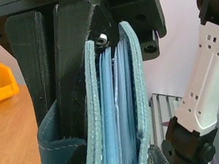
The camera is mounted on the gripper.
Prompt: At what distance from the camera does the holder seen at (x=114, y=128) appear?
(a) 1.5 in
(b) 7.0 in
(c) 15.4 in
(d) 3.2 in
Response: (d) 3.2 in

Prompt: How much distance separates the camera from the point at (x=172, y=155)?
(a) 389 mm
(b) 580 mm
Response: (b) 580 mm

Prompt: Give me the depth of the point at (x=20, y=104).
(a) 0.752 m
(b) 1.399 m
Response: (a) 0.752 m

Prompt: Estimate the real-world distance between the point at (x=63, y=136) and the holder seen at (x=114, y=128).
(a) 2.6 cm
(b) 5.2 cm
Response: (b) 5.2 cm

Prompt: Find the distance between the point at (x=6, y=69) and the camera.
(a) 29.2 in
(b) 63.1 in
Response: (a) 29.2 in

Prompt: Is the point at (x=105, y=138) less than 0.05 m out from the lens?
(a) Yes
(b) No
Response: (b) No

